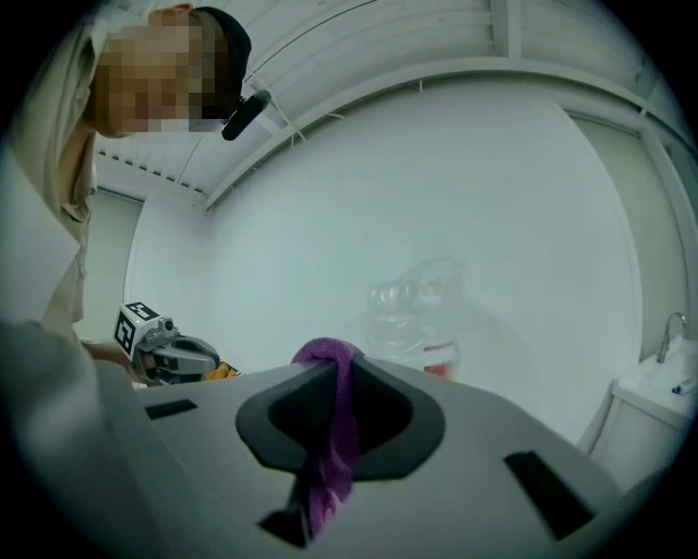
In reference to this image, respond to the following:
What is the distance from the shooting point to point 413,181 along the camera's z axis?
69.9 cm

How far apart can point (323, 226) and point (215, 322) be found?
1.637 meters

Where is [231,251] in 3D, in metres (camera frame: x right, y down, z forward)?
(-1.240, -0.262, 1.495)

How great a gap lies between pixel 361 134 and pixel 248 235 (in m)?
1.262

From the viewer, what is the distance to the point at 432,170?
659 mm

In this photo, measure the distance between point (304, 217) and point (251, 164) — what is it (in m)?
1.291

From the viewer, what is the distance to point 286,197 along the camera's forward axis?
46.10 inches

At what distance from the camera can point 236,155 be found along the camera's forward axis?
141.6cm

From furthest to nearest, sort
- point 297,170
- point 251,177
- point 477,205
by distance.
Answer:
point 251,177, point 297,170, point 477,205

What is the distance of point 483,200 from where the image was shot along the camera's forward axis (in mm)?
540

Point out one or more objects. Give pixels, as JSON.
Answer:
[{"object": "purple cloth", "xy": [326, 460]}]

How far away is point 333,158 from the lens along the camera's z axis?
988mm

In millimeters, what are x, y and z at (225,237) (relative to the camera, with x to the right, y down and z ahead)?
(-1483, -466, 1650)

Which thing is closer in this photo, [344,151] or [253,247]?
[344,151]

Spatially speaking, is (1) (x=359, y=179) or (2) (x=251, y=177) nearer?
(1) (x=359, y=179)

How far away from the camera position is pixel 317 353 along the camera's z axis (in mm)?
106

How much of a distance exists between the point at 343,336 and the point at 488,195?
91.0 cm

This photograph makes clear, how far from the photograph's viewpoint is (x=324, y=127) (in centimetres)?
110.3
